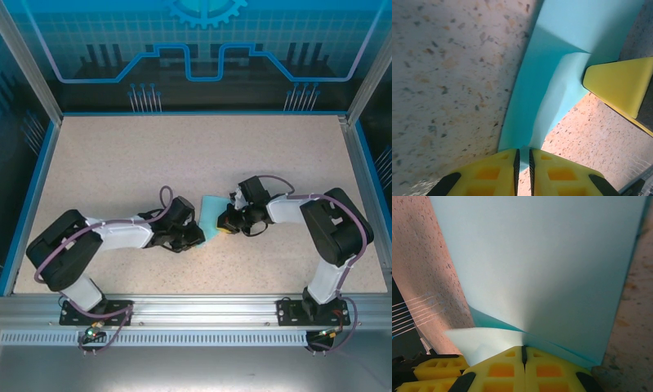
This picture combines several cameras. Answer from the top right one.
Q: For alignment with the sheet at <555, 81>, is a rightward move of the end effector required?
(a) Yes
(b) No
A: (a) Yes
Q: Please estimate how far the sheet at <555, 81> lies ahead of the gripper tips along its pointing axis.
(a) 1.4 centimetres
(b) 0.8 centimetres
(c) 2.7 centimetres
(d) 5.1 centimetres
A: (c) 2.7 centimetres
